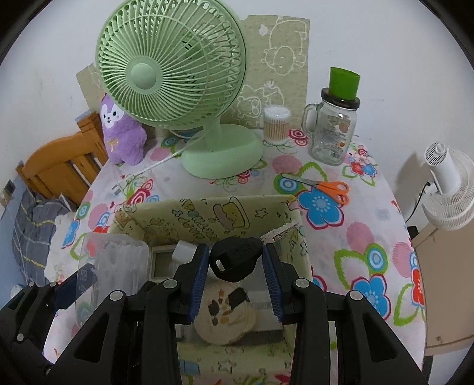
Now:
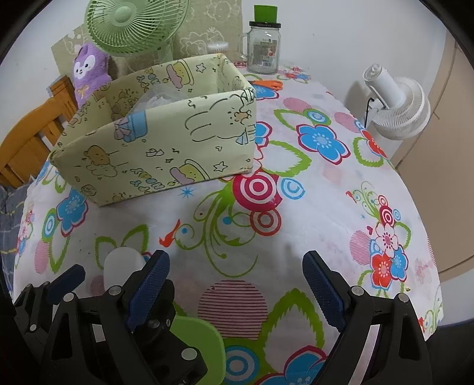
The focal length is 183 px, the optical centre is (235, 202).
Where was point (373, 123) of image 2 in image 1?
[423, 207]
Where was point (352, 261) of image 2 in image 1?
out of view
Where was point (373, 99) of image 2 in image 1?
[429, 183]
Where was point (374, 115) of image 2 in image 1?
[426, 200]
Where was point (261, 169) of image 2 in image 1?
hidden
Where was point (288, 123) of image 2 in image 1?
[344, 277]
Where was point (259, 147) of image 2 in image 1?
hidden
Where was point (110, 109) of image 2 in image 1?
[141, 229]
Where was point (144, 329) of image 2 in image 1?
on the gripper
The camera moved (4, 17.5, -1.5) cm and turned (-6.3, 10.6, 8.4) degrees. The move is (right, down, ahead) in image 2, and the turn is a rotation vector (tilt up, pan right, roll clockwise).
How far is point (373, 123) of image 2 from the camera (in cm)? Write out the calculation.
Match in image 1: (423, 207)
Lens distortion: too large to triangulate
Depth ≈ 48.6 cm
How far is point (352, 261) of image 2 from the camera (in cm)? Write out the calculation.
Match in image 1: out of view, so can't triangulate
Depth ≈ 14.5 cm
